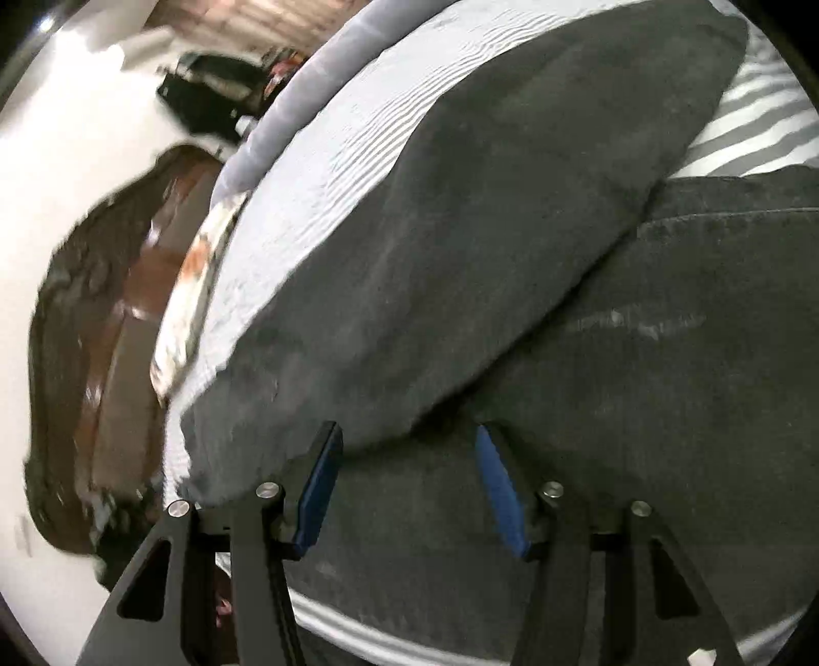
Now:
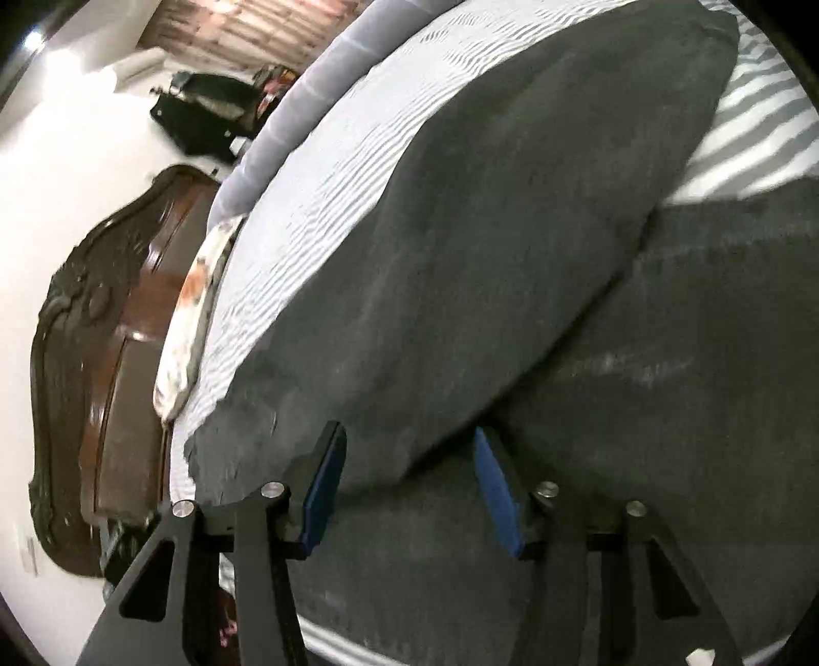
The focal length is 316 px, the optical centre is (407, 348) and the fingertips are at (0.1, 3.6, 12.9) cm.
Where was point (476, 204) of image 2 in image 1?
[485, 179]
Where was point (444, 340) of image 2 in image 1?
[451, 301]
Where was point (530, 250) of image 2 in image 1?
[538, 216]
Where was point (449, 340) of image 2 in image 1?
[455, 301]
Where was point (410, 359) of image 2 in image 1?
[416, 320]
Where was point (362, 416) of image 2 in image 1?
[367, 377]
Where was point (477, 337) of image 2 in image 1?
[485, 296]
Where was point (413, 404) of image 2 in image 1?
[420, 362]
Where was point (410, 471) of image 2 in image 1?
[416, 425]
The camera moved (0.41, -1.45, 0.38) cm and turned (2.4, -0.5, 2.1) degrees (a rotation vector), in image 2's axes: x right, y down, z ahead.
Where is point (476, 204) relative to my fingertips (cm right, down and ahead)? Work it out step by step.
In image 1: (485, 179)
Lens distortion: too large to triangulate
Estimated depth: about 12.5 cm
Right of the camera: about 3.0 cm
Down from the camera: about -6.3 cm
Offset = (right, down, depth) - fingertips = (3.0, -6.3, 12.5) - (0.1, 3.6, 12.9) = (2.9, -9.9, -0.4) cm
Between the fingers? no
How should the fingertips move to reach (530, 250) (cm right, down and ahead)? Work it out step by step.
In image 1: (538, 216)
Lens distortion: too large to triangulate
Estimated depth: about 10.6 cm
Right of the camera: about 4.5 cm
Down from the camera: about -3.6 cm
Offset = (right, down, depth) - fingertips = (4.5, -3.6, 10.6) - (0.1, 3.6, 12.9) = (4.4, -7.2, -2.3) cm
Between the fingers? no
